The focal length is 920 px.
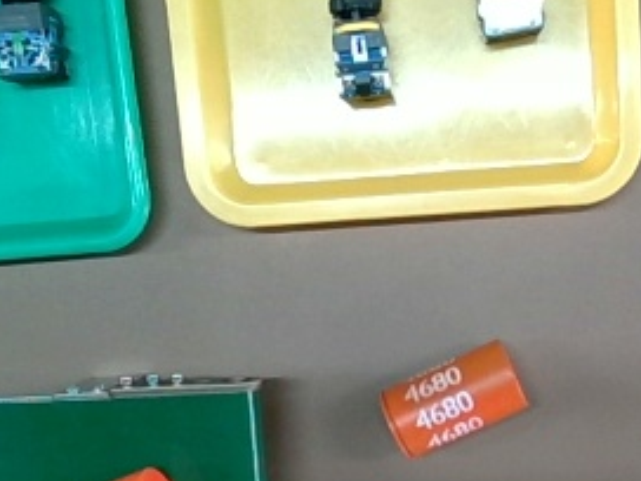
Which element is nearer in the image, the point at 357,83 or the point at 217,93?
the point at 357,83

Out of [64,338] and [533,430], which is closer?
[533,430]

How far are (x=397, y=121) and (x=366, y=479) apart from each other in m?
0.223

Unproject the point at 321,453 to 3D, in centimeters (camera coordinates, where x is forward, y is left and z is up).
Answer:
(57.3, -0.1, -13.5)

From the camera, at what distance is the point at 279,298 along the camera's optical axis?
0.575m

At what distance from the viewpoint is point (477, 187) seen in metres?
0.542

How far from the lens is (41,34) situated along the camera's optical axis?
56.3 centimetres

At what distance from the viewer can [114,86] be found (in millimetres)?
579

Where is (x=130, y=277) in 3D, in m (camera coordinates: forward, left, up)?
(0.588, 0.116, -0.024)

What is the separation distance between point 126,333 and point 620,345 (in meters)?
0.308

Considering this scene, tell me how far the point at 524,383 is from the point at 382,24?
231 millimetres

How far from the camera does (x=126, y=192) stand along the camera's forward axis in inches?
22.78

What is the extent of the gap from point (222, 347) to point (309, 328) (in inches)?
2.21

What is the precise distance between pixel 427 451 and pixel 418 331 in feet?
0.248

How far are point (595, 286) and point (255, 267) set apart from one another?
20.9 cm

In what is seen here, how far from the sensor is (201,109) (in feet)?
1.836

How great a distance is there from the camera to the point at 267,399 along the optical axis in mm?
577

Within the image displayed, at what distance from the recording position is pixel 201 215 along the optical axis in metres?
0.580

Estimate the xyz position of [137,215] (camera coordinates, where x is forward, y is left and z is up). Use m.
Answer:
(0.565, 0.106, 0.013)

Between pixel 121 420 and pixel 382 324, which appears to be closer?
pixel 121 420

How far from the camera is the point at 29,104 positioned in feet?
1.946
